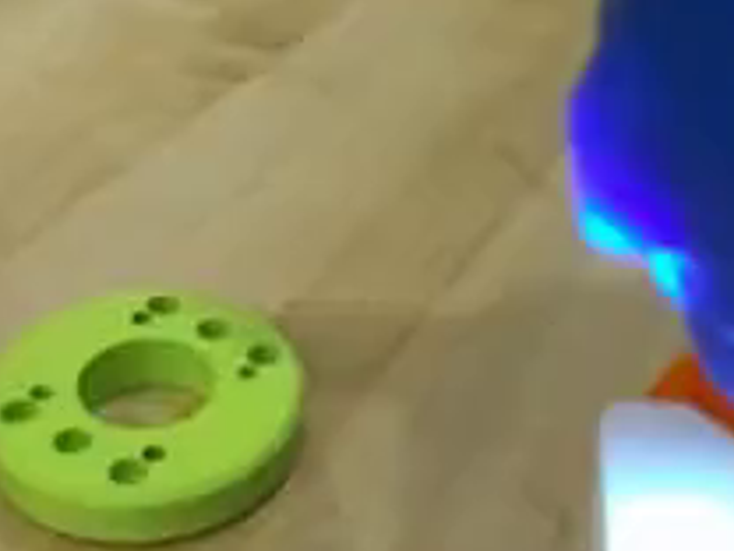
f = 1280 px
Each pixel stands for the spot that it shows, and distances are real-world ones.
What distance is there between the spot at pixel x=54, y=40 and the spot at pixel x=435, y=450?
28.4 centimetres
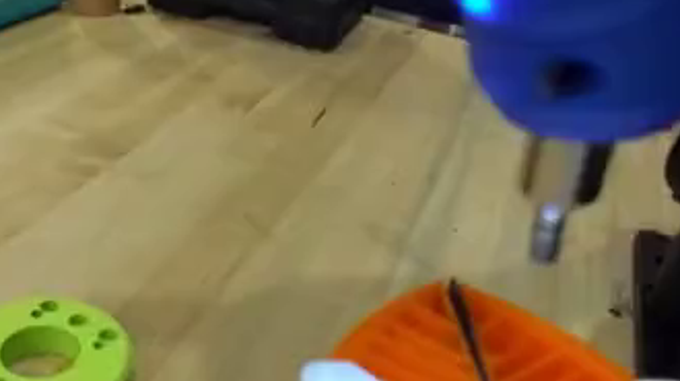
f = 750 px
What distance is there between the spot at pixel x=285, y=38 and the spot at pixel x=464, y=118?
23.1 centimetres
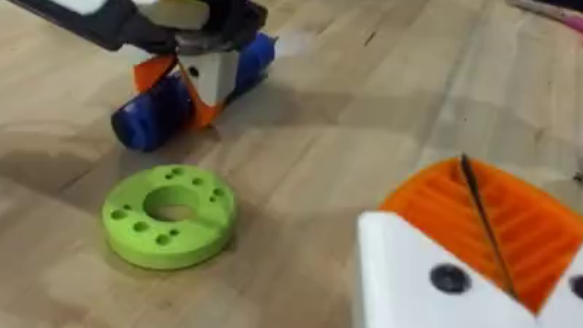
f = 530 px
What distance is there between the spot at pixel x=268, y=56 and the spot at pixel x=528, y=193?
41.9 centimetres
